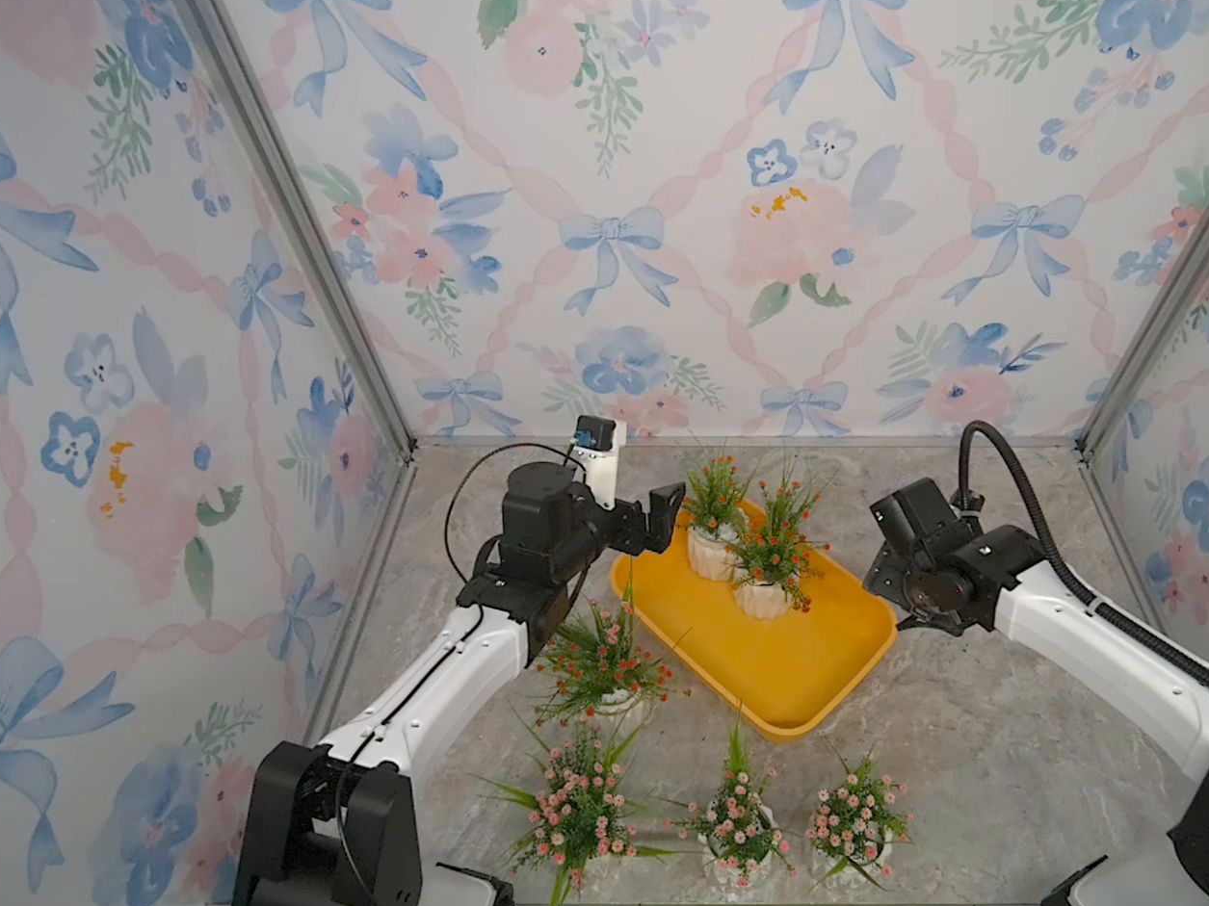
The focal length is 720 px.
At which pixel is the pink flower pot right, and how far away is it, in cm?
(851, 832), 69.1 cm
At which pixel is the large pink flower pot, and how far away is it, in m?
(581, 814), 0.693 m
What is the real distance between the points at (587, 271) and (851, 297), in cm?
38.4
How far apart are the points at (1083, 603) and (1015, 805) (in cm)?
43.5
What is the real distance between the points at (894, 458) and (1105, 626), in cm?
71.1
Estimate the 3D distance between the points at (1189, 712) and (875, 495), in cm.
72.0
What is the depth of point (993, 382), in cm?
117.5
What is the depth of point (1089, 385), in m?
1.182
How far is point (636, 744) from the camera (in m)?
0.904
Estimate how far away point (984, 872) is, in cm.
81.1
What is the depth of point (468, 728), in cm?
51.1
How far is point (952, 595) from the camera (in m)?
0.604
